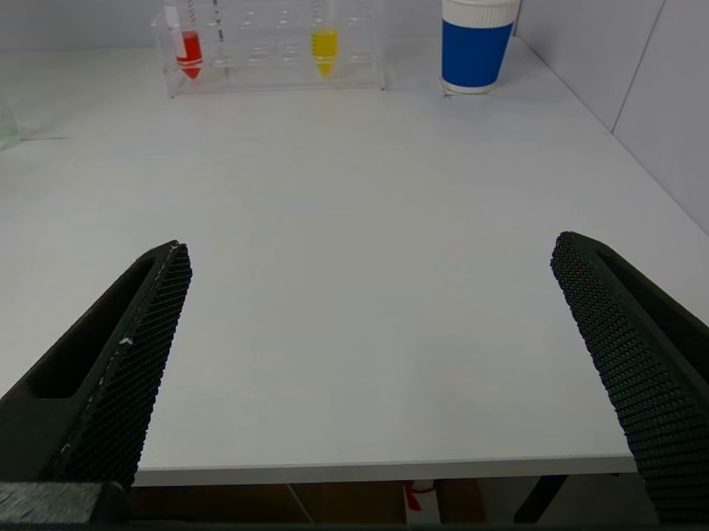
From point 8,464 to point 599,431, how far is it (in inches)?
9.23

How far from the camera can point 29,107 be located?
1.621 feet

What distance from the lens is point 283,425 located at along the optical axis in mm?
227

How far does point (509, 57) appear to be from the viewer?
1.920 feet

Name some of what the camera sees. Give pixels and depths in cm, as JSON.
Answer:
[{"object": "red tube", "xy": [188, 48], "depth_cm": 49.2}, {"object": "yellow tube", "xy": [324, 46], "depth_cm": 50.3}]

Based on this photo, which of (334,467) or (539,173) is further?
(539,173)

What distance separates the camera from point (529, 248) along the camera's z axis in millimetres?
323

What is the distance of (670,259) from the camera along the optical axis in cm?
31.5

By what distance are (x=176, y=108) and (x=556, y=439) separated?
45.5 centimetres

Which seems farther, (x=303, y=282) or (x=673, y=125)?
(x=673, y=125)

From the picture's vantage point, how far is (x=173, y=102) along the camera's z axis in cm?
49.9

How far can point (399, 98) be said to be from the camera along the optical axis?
1.645ft

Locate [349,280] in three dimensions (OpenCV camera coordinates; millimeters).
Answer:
(-3, 9, 300)

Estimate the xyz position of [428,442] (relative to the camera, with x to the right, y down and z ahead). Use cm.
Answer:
(3.4, 8.1, 22.2)

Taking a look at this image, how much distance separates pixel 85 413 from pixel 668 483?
95 millimetres

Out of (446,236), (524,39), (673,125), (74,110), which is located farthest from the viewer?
(524,39)

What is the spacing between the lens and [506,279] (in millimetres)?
301

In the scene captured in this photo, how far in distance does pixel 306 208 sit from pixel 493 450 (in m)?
0.21
